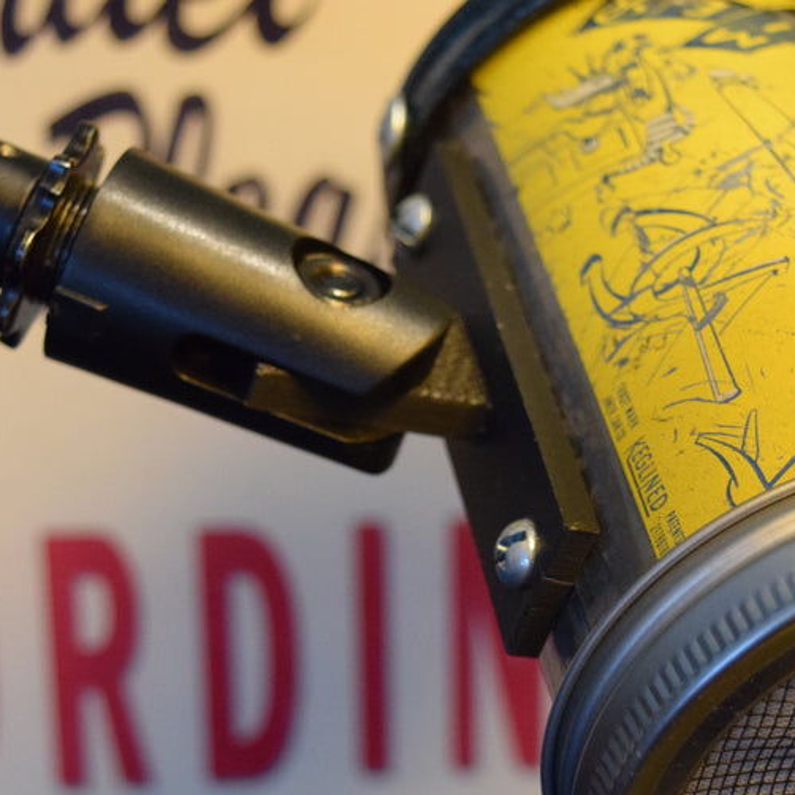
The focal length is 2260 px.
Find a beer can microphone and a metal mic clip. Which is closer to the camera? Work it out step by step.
Beer can microphone: pixel (784, 499), depth: about 23.2 cm
Metal mic clip: pixel (232, 314), depth: about 25.7 cm
Depths: 23.2 < 25.7
Closer: beer can microphone
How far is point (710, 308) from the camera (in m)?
0.256
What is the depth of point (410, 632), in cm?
43.7
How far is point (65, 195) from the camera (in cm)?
25.5
